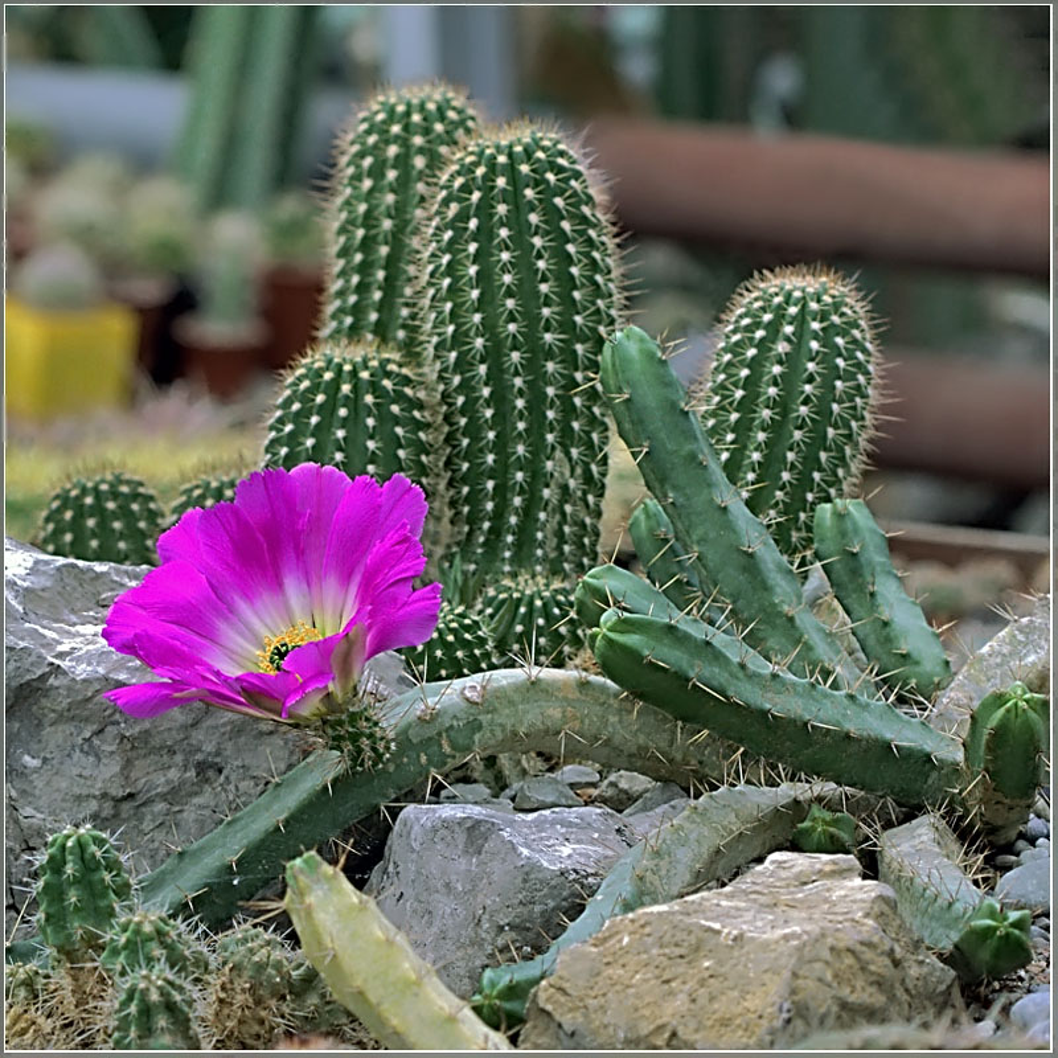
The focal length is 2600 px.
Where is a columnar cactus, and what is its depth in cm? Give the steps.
Position in the image: (519, 347)
Edge pixels: (511, 128), (530, 569)
Span in the image = sqrt((530 - 511)^2 + (569 - 128)^2) = 441 px
Physical span ≈ 14.1 cm
Depth = focal length * physical span / span in the image = 2600 * 14.1 / 441 = 83.1 cm
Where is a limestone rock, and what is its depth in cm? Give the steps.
Position in the image: (745, 968)
Edge pixels: (530, 1000), (919, 944)
Span in the image = sqrt((919 - 530)^2 + (1000 - 944)^2) = 393 px
Physical span ≈ 9.6 cm
Depth = focal length * physical span / span in the image = 2600 * 9.6 / 393 = 63.5 cm
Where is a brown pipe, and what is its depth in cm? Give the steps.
Position in the image: (827, 197)
Edge pixels: (597, 162), (1049, 221)
Span in the image = sqrt((1049 - 597)^2 + (221 - 162)^2) = 456 px
Physical span ≈ 30.3 cm
Depth = focal length * physical span / span in the image = 2600 * 30.3 / 456 = 172.8 cm
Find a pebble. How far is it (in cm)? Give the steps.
Position in the image: (544, 794)
Edge pixels: (515, 792), (582, 802)
Span in the image = sqrt((582 - 515)^2 + (802 - 792)^2) = 68 px
Physical span ≈ 1.9 cm
Depth = focal length * physical span / span in the image = 2600 * 1.9 / 68 = 72.6 cm
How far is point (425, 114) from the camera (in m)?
0.913
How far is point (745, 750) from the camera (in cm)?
71.7
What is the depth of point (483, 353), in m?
0.826
